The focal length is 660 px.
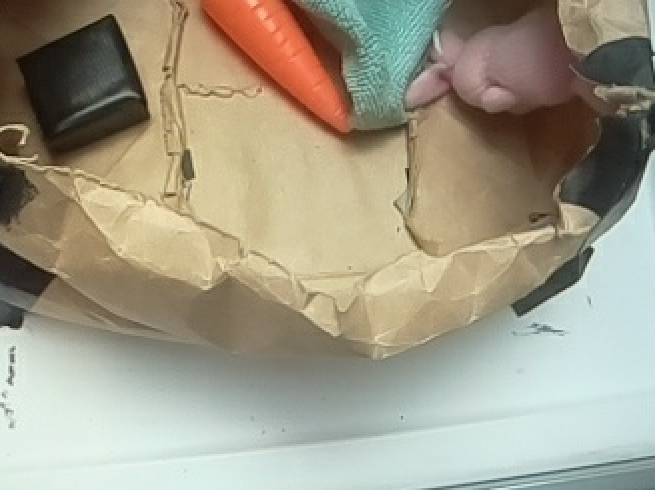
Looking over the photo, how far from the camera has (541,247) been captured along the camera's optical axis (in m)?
0.20

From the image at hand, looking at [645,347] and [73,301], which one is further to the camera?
[645,347]

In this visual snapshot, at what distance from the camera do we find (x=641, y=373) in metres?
0.31

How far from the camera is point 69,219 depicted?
0.17 metres

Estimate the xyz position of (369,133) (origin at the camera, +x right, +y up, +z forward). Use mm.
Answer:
(20, 52, 321)

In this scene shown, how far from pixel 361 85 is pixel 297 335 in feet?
0.45

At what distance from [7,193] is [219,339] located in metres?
0.07

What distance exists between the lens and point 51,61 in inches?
11.06

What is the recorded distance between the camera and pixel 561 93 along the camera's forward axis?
27.6 centimetres

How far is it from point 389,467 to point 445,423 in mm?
32

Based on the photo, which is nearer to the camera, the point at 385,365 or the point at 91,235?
the point at 91,235

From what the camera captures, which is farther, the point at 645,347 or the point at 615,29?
the point at 645,347

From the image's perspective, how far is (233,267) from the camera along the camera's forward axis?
175mm

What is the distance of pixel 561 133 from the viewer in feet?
1.00

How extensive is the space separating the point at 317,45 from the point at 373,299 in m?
0.17

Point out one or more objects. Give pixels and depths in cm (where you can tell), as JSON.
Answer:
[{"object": "white tray", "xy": [269, 413], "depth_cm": 28.5}, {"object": "pink toy", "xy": [515, 63], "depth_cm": 28.4}, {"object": "brown paper basin", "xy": [269, 291], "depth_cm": 17.4}, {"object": "teal cloth", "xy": [365, 11]}, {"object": "black box", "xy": [85, 79], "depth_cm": 28.1}, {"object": "orange carrot", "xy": [277, 15], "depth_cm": 30.2}]

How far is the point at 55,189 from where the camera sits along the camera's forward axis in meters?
0.17

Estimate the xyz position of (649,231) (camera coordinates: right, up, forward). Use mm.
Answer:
(150, 7, 329)
